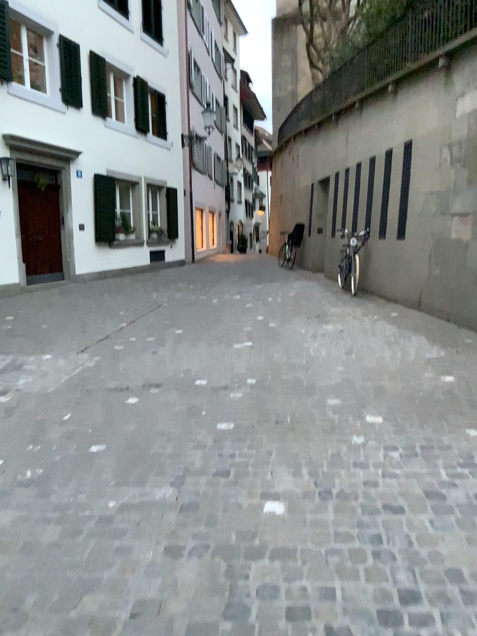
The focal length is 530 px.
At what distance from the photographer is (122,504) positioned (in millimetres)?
2539

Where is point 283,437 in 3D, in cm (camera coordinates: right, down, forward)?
(29, 79, 329)

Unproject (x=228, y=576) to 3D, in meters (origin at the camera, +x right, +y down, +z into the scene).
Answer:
(-0.03, 0.99, 1.97)

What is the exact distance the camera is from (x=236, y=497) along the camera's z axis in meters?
2.56

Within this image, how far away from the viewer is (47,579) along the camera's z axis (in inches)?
78.9

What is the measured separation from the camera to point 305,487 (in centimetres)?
264

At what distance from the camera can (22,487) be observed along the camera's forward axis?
279 centimetres

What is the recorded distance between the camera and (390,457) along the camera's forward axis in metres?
2.96

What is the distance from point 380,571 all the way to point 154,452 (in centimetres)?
156

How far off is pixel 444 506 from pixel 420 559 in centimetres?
46

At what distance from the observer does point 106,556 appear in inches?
83.7

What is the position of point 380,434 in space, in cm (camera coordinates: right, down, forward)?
(89, 77, 328)

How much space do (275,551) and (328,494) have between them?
0.53 m

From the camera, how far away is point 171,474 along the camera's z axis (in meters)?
2.83

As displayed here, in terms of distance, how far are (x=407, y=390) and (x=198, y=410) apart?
1.64 m

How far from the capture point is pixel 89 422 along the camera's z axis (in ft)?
12.2
